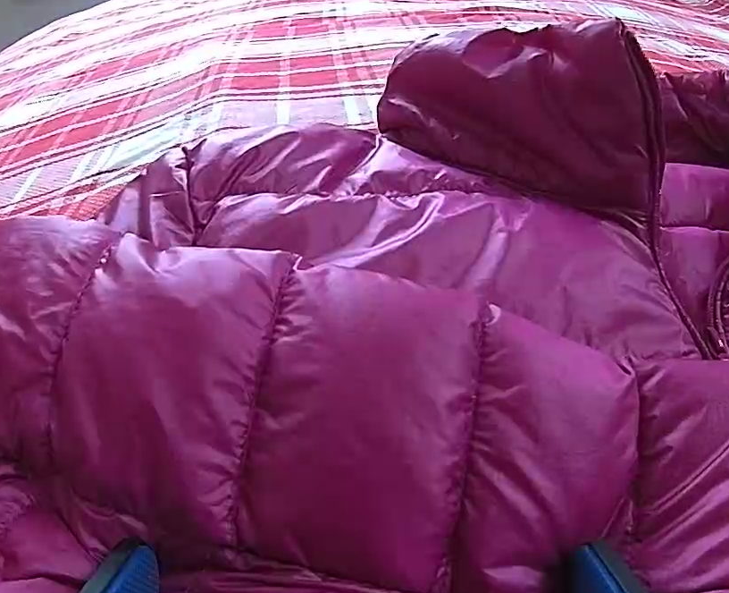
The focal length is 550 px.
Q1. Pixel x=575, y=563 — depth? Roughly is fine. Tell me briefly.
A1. About 95 mm from the camera.

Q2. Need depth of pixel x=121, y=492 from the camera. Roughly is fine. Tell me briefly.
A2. Approximately 97 mm.

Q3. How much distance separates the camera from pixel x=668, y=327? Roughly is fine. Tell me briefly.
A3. Roughly 141 mm from the viewpoint.

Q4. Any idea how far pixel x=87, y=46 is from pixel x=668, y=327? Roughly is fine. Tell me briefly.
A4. Estimated: 704 mm.

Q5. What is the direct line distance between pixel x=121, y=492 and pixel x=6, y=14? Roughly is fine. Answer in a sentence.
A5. It's about 2344 mm.

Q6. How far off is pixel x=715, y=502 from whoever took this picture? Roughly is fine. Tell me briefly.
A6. Somewhere near 96 mm.

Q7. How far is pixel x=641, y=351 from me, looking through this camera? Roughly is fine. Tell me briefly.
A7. Close to 133 mm.

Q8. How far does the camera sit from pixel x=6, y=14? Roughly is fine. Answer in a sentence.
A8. Its depth is about 1609 mm.

